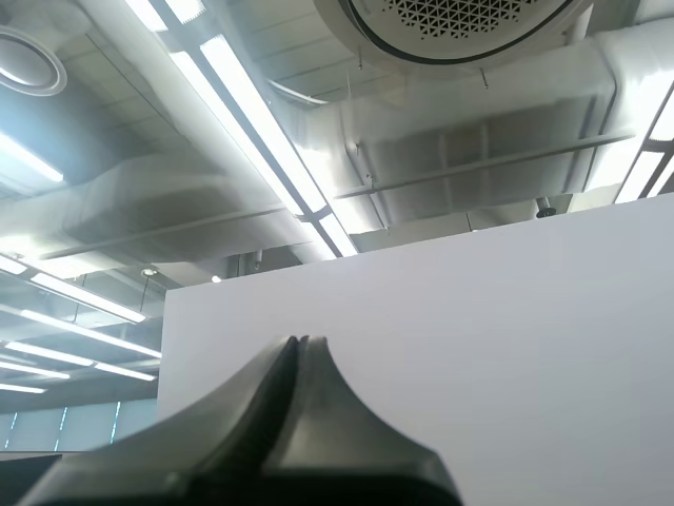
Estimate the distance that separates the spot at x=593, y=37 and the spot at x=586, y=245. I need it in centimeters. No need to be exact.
about 211 cm
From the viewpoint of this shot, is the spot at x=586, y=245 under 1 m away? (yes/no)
yes
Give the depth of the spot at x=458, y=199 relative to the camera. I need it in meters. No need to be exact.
about 2.80 m
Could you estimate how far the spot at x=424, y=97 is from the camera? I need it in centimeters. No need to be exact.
about 227 cm
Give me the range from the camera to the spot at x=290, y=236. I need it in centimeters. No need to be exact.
about 307 cm
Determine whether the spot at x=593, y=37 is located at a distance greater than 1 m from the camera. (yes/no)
yes
